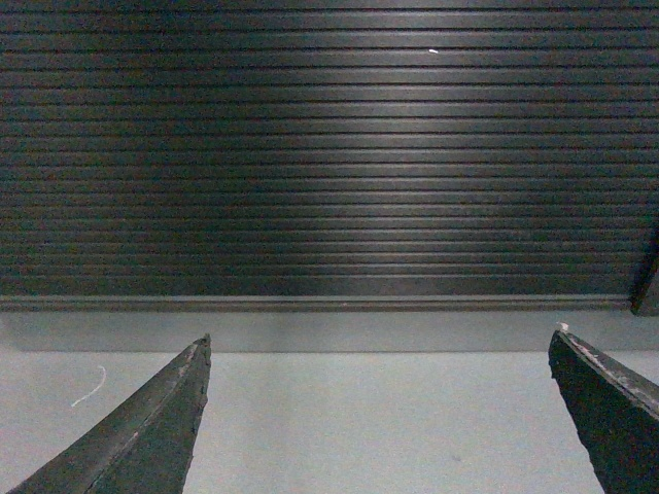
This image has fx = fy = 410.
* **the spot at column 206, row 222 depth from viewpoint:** 66.7 centimetres
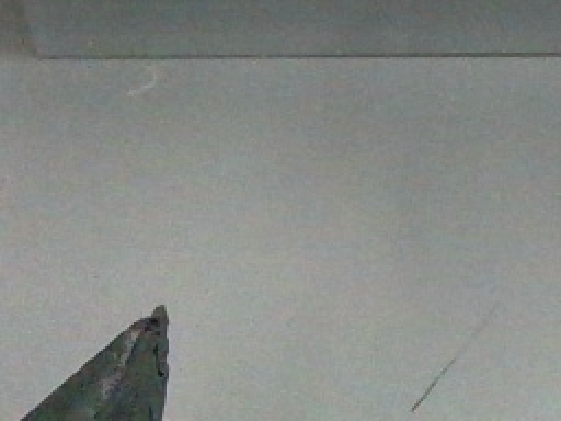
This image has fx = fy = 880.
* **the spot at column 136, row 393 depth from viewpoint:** 9.5 centimetres
